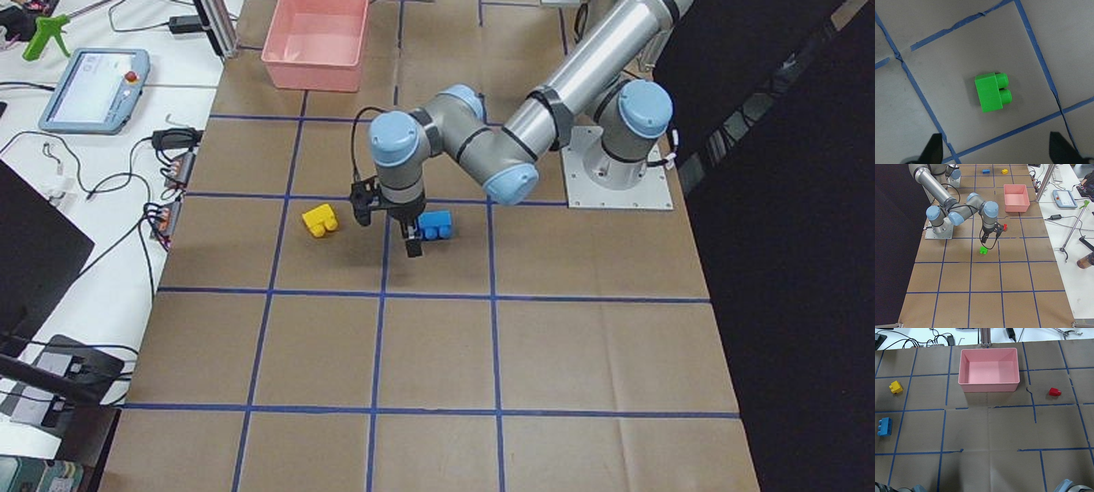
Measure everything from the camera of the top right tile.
Distance the end effector must still advance to draw even with the green block @ (991, 92) in cm? No need to be exact. Reply in plain English.
Approximately 15 cm.
